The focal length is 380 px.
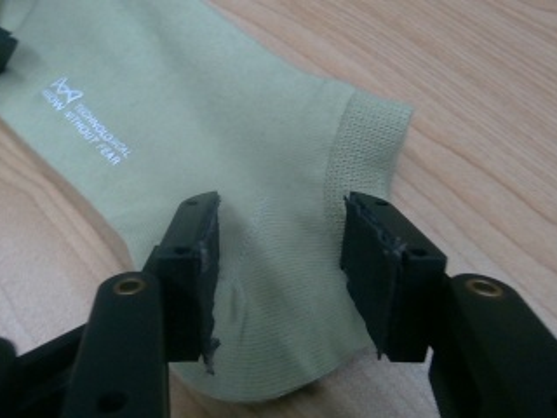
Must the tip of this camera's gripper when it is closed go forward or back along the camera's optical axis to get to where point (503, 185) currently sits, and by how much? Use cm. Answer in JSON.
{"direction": "forward", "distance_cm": 2.1}

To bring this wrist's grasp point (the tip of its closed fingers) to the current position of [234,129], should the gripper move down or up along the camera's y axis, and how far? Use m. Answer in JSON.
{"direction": "up", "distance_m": 0.033}

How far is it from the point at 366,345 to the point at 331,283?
0.021 m

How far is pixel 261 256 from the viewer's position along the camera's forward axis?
9.2 cm

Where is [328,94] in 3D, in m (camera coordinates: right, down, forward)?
(0.015, -0.035, 0.116)

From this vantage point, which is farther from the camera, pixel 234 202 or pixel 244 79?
pixel 244 79

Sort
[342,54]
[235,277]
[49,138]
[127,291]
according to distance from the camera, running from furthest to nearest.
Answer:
1. [342,54]
2. [49,138]
3. [235,277]
4. [127,291]

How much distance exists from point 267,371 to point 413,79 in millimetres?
119

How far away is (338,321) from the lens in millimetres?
90

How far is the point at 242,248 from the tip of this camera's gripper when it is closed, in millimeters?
21

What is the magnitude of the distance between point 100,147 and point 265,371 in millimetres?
83

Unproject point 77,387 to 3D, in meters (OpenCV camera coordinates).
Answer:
(-0.025, 0.023, 0.045)

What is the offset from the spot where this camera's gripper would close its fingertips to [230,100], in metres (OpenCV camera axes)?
(-0.015, -0.044, 0.011)

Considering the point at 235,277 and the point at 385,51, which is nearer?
the point at 235,277

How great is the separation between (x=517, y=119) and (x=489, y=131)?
0.013 meters

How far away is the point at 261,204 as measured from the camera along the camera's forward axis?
98 mm

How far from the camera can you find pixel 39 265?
105 millimetres

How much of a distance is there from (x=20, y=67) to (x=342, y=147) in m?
0.117

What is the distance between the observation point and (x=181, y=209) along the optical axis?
0.289 feet

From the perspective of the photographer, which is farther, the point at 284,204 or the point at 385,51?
the point at 385,51

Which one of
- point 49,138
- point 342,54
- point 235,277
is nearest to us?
point 235,277

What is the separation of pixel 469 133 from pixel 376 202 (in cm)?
7.2

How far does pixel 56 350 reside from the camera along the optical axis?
0.194 ft

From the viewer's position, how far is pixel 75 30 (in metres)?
0.132

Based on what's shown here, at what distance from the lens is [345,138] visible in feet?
0.322

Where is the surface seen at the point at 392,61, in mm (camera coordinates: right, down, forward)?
(44, -57, 151)

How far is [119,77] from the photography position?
0.418ft
